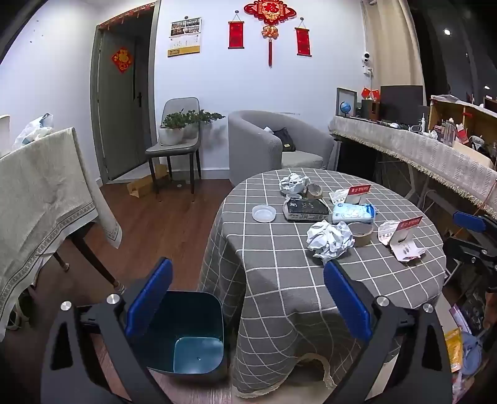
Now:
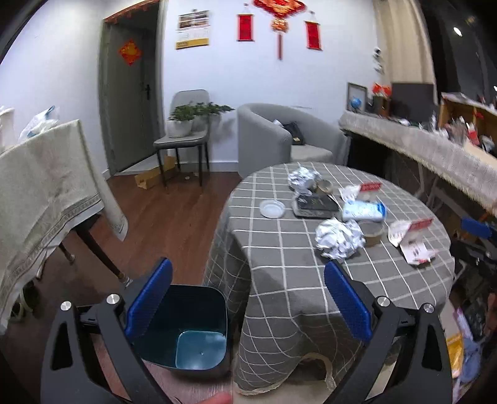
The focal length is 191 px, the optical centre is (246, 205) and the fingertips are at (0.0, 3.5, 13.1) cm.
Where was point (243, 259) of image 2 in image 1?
[237, 263]
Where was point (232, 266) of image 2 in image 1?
[226, 270]
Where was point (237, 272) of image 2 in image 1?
[232, 275]
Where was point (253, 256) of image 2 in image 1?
[246, 259]
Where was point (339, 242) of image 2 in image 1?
[329, 242]
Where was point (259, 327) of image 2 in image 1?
[255, 328]
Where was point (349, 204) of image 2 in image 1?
[339, 206]
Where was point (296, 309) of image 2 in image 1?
[290, 307]
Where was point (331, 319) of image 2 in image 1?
[325, 317]
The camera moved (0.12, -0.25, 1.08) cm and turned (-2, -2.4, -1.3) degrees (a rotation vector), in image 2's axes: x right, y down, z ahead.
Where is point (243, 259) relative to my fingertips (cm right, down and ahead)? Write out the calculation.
Same point in image 1: (237, 263)
Lens distortion: small
Without the rotation = (237, 263) rotated by (2, 2.4, 1.3) degrees = (244, 256)
Parallax in y = 256 - 259 = -3 px, too small to triangulate
Depth by eye ~ 28.9 cm
Right of the camera = (x - centre x) * depth / focal length = (243 - 246) * 28.9 / 191 = -0.5 cm
Down from the camera = (y - centre y) * depth / focal length = (259 - 205) * 28.9 / 191 = 8.2 cm
From the fingertips = (right, down, depth) - fingertips = (-0.5, 8.2, 28.9) - (0.0, 3.5, 13.1) = (-0.5, 4.7, 15.8) cm
Between the fingers? no
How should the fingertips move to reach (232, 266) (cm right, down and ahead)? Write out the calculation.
Same point in image 1: (226, 270)
Lens distortion: small
Without the rotation = (226, 270) rotated by (2, 2.4, 1.3) degrees = (233, 262)
Parallax in y = 262 - 266 = -4 px, too small to triangulate
Depth by eye ~ 31.4 cm
Right of the camera ~ -2.5 cm
Down from the camera ~ 10.3 cm
From the fingertips = (right, down, depth) - fingertips = (-2.5, 10.3, 31.4) - (0.0, 3.5, 13.1) = (-2.5, 6.8, 18.3) cm
Between the fingers? no
